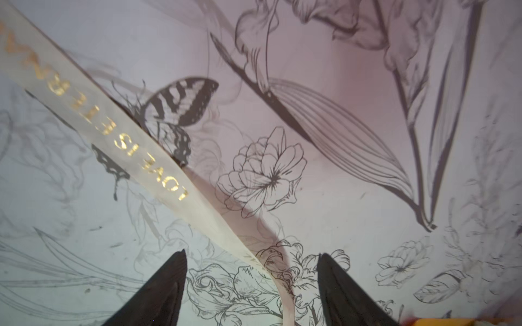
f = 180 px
Query: remaining end effector advance to the ribbon @ 118,127? I need it in cm.
Result: The approach depth from the fingertips to the ribbon @ 118,127 is about 3.8 cm.
Query: can u tell if the ribbon @ 118,127 is left or right of gripper
Result: With the gripper as reference, the ribbon @ 118,127 sits to the left.
Query: wrist camera vertical offset from the tool axis to the ribbon @ 118,127
I need it in cm.
Result: Relative to where the jaws point in the wrist view, the ribbon @ 118,127 is 5.7 cm up.
